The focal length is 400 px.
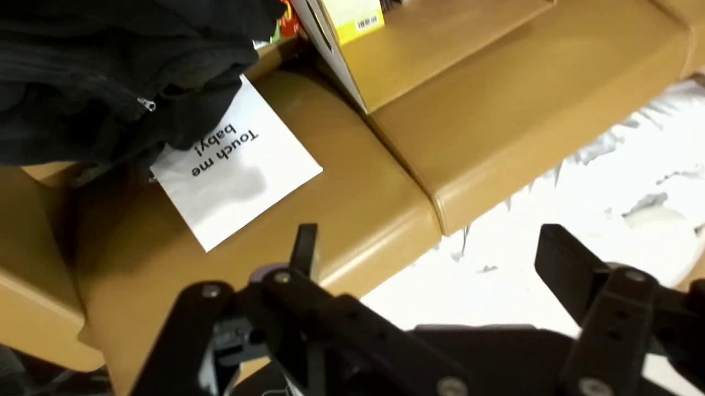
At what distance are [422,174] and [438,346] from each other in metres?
0.61

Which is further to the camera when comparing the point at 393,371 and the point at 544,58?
the point at 544,58

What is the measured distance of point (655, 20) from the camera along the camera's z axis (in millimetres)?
756

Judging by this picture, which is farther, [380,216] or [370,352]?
[380,216]

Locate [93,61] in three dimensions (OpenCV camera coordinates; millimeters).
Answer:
(-330, -175, 511)

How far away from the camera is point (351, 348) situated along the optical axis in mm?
82

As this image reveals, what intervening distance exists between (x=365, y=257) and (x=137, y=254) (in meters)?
0.38

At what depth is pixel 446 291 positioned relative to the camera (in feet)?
3.68

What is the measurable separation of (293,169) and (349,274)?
200 mm

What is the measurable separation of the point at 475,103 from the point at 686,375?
2.168 ft

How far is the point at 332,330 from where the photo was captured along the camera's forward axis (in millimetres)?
86

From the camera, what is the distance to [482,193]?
72.4 centimetres

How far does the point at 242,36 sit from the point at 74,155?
0.29m

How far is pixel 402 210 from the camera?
668 millimetres

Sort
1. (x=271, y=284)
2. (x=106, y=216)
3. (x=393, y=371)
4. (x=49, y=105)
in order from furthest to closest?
1. (x=106, y=216)
2. (x=49, y=105)
3. (x=271, y=284)
4. (x=393, y=371)

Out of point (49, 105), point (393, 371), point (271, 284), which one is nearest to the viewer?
point (393, 371)

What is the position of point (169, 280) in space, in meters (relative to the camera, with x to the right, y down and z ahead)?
(-0.292, 0.128, 0.638)

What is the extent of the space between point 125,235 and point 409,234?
0.48 m

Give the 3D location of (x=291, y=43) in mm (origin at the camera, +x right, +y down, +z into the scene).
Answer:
(-124, -305, 789)

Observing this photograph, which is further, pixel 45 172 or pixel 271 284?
pixel 45 172

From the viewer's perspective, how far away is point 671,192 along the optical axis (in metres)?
1.02

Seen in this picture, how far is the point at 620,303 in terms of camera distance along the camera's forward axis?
3.78 inches

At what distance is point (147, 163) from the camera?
0.67 m
